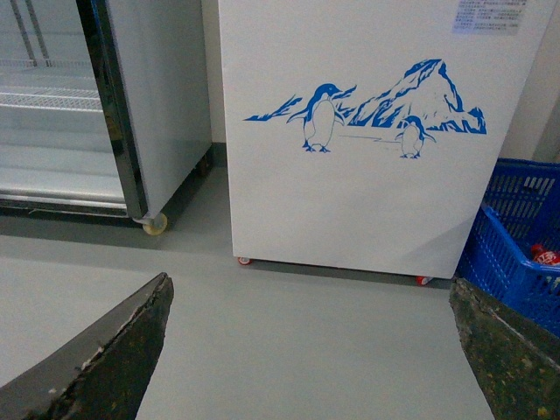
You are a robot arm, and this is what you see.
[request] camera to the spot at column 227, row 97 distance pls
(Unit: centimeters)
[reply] 64.4 centimeters, roughly.
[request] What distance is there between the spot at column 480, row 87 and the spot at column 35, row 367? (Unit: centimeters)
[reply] approx 68.3 centimeters
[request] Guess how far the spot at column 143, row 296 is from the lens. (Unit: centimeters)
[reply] It's about 8.6 centimeters away.
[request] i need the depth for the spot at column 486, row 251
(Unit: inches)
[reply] The camera is 28.5 inches from the spot at column 486, row 251.
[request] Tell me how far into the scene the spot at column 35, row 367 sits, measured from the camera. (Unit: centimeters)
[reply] I'd estimate 6.5 centimeters.
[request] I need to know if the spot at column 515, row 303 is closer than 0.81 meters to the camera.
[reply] Yes
